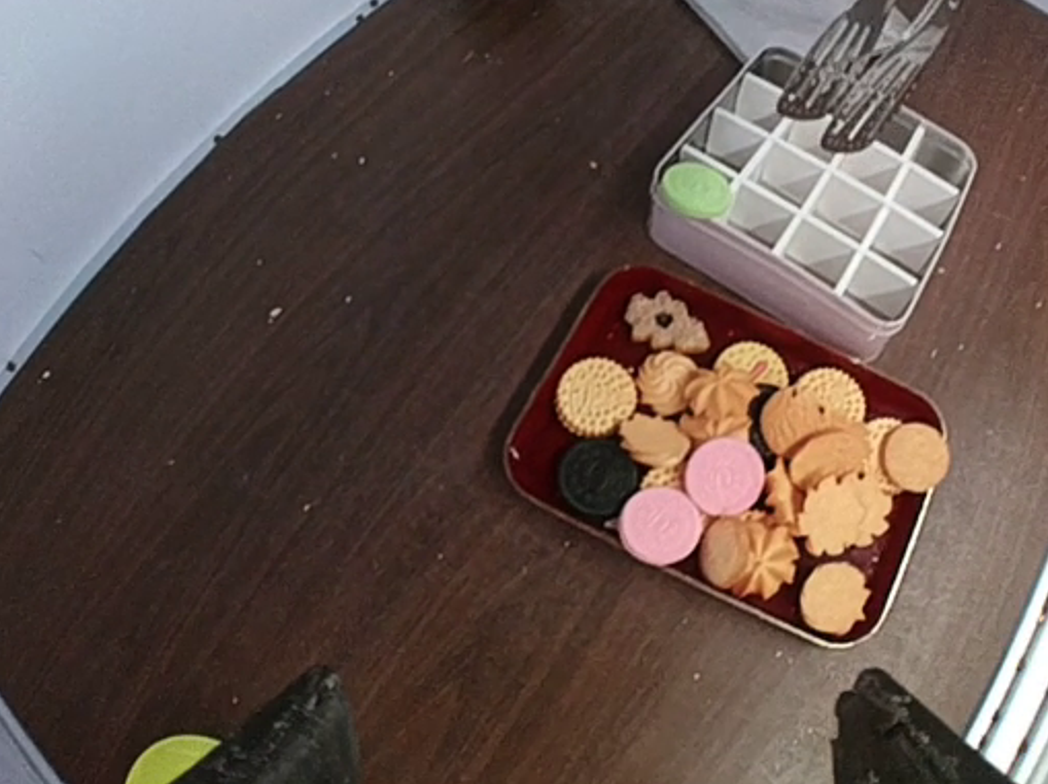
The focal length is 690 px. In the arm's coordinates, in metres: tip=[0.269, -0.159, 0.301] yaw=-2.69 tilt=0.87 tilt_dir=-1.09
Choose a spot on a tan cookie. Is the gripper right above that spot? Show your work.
Tan cookie: at (596, 389)
Spot straight below the gripper: (610, 679)
Offset right in the image: about -0.009 m
Offset up in the image: about 0.168 m
Image right, in the arm's axes = (cos(yaw), sin(yaw)) = (cos(-2.69), sin(-2.69)) = (-0.900, -0.436)
Image up, in the arm's axes = (-sin(yaw), cos(yaw)) = (0.436, -0.900)
Move = offset right * image right + offset up * image up = -0.009 * (-0.900, -0.436) + 0.168 * (0.436, -0.900) = (0.081, -0.147) m
New position = tip + move = (0.269, -0.159) + (0.081, -0.147) = (0.350, -0.306) m
Length of the move = sqrt(0.081^2 + (-0.147)^2) = 0.168 m
Lined up (within 0.02 m)? 0.168 >= 0.02, so no
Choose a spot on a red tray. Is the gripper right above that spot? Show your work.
Red tray: at (600, 334)
Spot straight below the gripper: (610, 679)
Offset right in the image: about -0.007 m
Offset up in the image: about 0.209 m
Image right, in the arm's axes = (cos(yaw), sin(yaw)) = (cos(-2.69), sin(-2.69)) = (-0.900, -0.436)
Image up, in the arm's axes = (-sin(yaw), cos(yaw)) = (0.436, -0.900)
Move = offset right * image right + offset up * image up = -0.007 * (-0.900, -0.436) + 0.209 * (0.436, -0.900) = (0.097, -0.185) m
New position = tip + move = (0.269, -0.159) + (0.097, -0.185) = (0.366, -0.344) m
Length of the move = sqrt(0.097^2 + (-0.185)^2) = 0.209 m
Lined up (within 0.02 m)? 0.209 >= 0.02, so no
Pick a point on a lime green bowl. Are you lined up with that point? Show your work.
Lime green bowl: at (169, 756)
Spot straight below the gripper: (610, 679)
Offset right in the image: about -0.241 m
Offset up in the image: about -0.068 m
Image right, in the arm's axes = (cos(yaw), sin(yaw)) = (cos(-2.69), sin(-2.69)) = (-0.900, -0.436)
Image up, in the arm's axes = (-sin(yaw), cos(yaw)) = (0.436, -0.900)
Move = offset right * image right + offset up * image up = -0.241 * (-0.900, -0.436) + (-0.068) * (0.436, -0.900) = (0.187, 0.166) m
New position = tip + move = (0.269, -0.159) + (0.187, 0.166) = (0.456, 0.007) m
Length of the move = sqrt(0.187^2 + 0.166^2) = 0.250 m
Lined up (within 0.02 m)? 0.250 >= 0.02, so no
